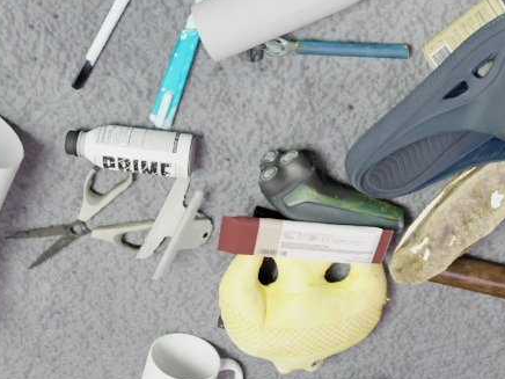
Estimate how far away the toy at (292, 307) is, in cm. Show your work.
Edge pixels: (217, 296), (388, 297)
Physical span: about 16.9 cm
Span in pixels = sqrt((388 - 217)^2 + (297 - 296)^2) = 171 px
Focal length: about 1060 px
Distance = focal length * physical span / span in pixels = 1060 * 16.9 / 171 = 104.8 cm
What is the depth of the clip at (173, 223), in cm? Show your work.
Edge pixels: (204, 188), (155, 279)
Physical span: about 10.0 cm
Span in pixels = sqrt((204 - 155)^2 + (279 - 188)^2) = 103 px
Distance = focal length * physical span / span in pixels = 1060 * 10.0 / 103 = 102.9 cm
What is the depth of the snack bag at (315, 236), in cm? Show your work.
Edge pixels: (218, 233), (388, 248)
Physical span: about 15.8 cm
Span in pixels = sqrt((388 - 218)^2 + (248 - 233)^2) = 171 px
Distance = focal length * physical span / span in pixels = 1060 * 15.8 / 171 = 97.9 cm
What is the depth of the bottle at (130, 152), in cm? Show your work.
Edge pixels: (65, 140), (194, 157)
Physical span: about 12.0 cm
Span in pixels = sqrt((194 - 65)^2 + (157 - 140)^2) = 130 px
Distance = focal length * physical span / span in pixels = 1060 * 12.0 / 130 = 97.8 cm
